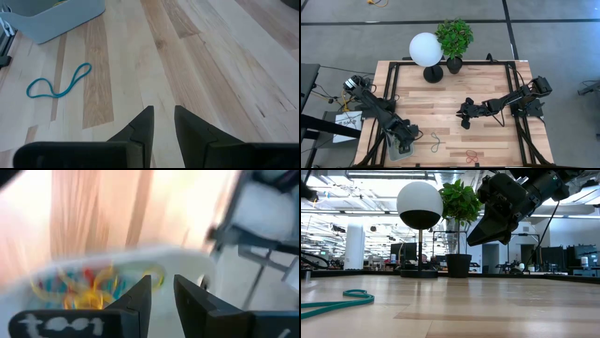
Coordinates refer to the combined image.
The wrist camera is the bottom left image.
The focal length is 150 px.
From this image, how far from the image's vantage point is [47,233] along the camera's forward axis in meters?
0.17

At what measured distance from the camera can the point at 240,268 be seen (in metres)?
1.06

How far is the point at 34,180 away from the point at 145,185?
4.46 inches

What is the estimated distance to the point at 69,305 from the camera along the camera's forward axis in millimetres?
191

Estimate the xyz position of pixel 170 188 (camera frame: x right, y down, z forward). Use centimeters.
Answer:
(2.6, -8.5, 19.3)

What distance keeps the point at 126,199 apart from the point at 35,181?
0.09m

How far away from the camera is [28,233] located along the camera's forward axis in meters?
0.16

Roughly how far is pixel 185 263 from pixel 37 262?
0.20 metres

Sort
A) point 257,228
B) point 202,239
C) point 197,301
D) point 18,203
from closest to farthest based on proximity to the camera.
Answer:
point 197,301, point 18,203, point 202,239, point 257,228

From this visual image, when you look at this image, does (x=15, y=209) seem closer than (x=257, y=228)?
Yes

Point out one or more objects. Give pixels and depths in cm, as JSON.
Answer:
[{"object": "bin", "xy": [187, 258], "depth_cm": 23.6}]

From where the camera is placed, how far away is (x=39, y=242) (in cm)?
16.5

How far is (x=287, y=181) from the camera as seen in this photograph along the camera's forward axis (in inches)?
20.15

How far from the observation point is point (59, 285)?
0.601 ft

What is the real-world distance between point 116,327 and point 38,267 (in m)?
0.18

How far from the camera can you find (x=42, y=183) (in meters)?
0.15

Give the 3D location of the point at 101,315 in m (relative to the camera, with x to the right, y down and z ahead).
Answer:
(-0.011, 0.014, 0.034)
